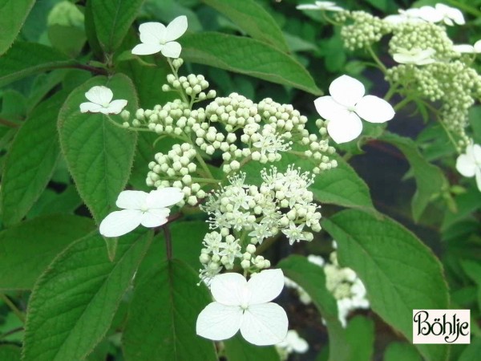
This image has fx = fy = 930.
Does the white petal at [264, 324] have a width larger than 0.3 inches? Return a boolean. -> true
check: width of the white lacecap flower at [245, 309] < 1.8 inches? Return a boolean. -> true
